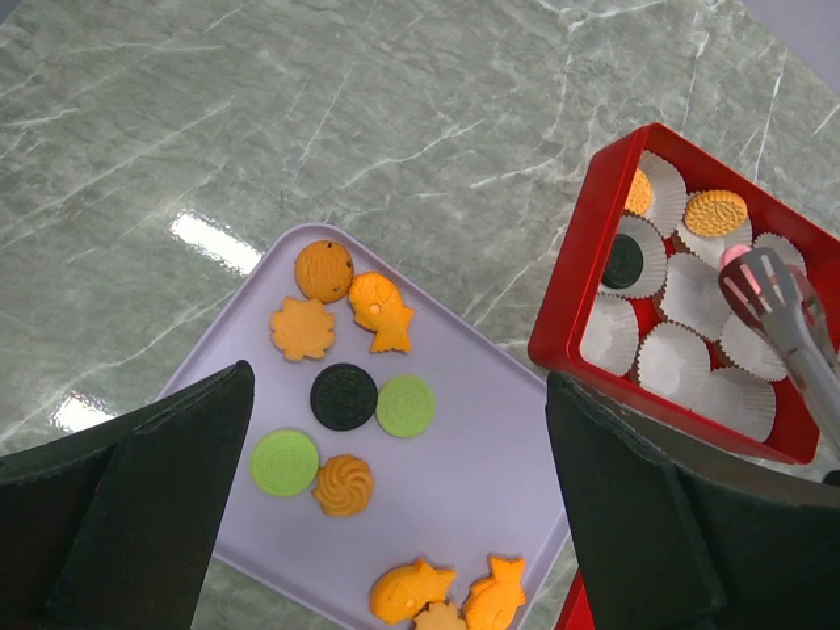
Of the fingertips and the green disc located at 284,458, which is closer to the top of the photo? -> the fingertips
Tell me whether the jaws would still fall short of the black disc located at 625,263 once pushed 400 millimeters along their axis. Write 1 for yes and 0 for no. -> 0
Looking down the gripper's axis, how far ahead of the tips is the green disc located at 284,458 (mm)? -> 61 millimeters
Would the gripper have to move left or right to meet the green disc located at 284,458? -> left
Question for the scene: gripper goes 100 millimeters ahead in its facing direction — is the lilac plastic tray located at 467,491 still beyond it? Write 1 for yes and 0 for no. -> 0
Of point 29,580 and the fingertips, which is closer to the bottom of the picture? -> point 29,580
